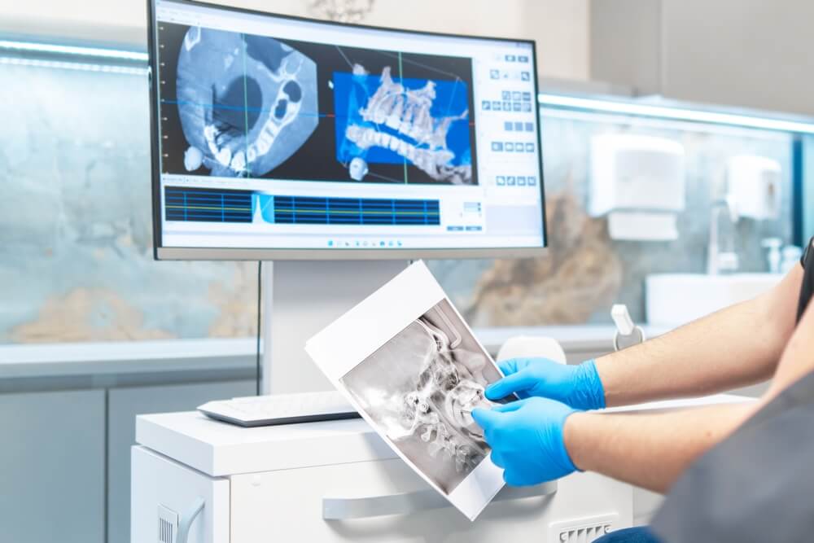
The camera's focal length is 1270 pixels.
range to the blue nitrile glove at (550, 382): 1.91 meters
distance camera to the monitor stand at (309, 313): 2.09 meters
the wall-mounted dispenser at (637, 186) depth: 3.36 meters
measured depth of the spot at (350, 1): 2.95 meters
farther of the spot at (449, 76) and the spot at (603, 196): The spot at (603, 196)
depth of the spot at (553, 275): 3.35 meters
